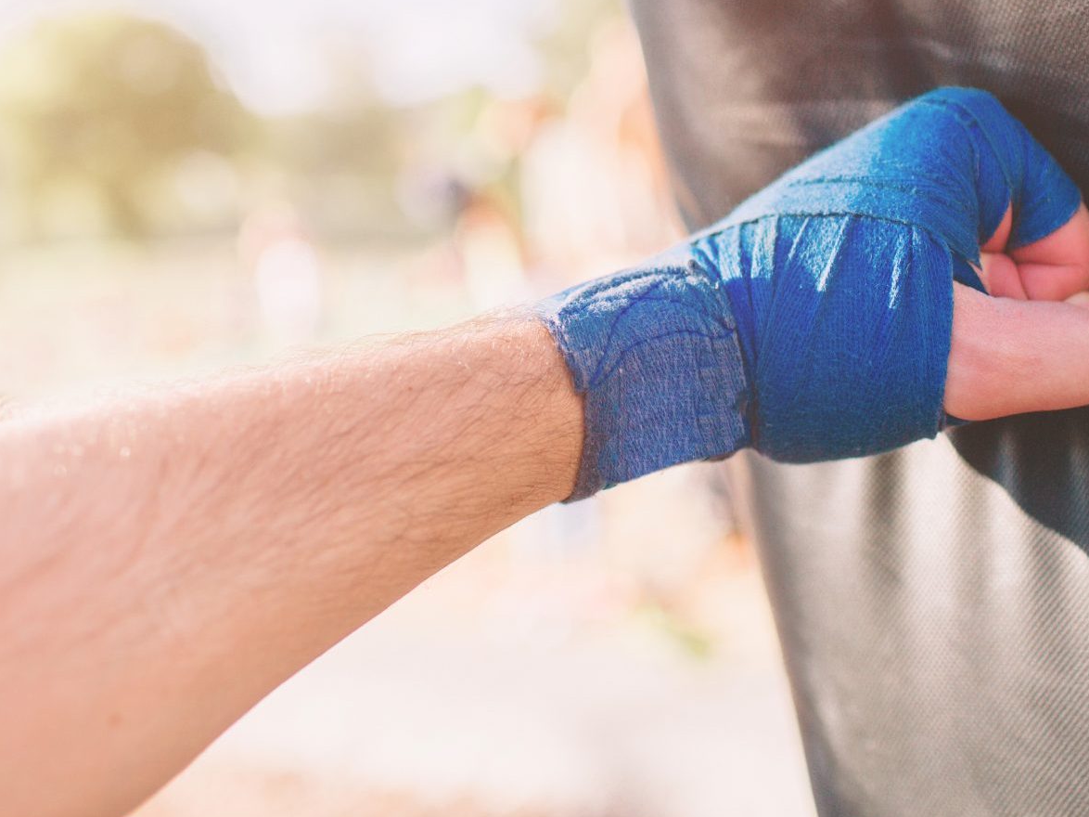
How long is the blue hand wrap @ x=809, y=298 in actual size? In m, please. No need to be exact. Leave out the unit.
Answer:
0.16
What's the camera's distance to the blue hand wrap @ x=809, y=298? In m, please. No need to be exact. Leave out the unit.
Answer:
0.33
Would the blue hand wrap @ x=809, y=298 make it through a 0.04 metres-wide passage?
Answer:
no
